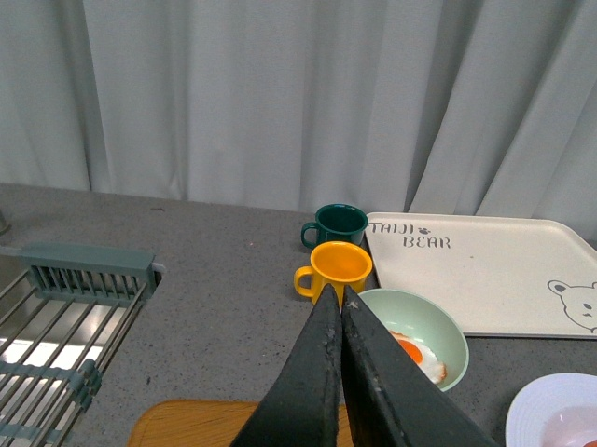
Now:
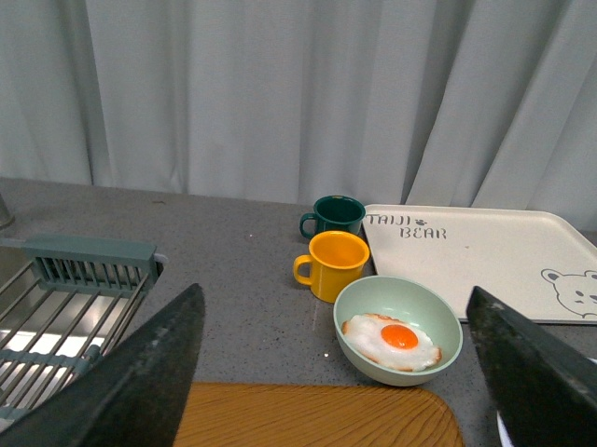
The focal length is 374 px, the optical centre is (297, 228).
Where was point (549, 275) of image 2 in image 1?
[556, 286]
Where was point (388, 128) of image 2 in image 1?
[391, 135]
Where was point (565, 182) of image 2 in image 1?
[572, 190]
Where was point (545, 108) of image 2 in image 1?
[552, 116]
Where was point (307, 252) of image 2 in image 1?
[308, 263]
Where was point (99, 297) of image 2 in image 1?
[96, 306]
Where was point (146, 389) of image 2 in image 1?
on the gripper
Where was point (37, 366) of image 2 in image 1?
[31, 379]
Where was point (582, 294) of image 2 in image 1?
[590, 307]
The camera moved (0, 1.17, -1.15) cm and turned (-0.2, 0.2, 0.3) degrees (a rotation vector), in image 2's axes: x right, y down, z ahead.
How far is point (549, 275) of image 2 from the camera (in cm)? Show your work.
Same point in image 1: (556, 286)
Lens distortion: small
With the camera's turn undone = (556, 286) rotated by (0.2, -0.2, -0.3) degrees = (554, 283)
Parallax in y = 283 - 275 = 8 px, too small to triangulate
Depth ≈ 55.5 cm
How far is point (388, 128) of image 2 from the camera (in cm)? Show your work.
Same point in image 1: (391, 135)
Lens distortion: small
With the camera's turn undone = (391, 135) rotated by (0.2, -0.2, -0.3) degrees = (389, 133)
Parallax in y = 133 - 128 = 5 px, too small to triangulate
Depth ≈ 60.3 cm
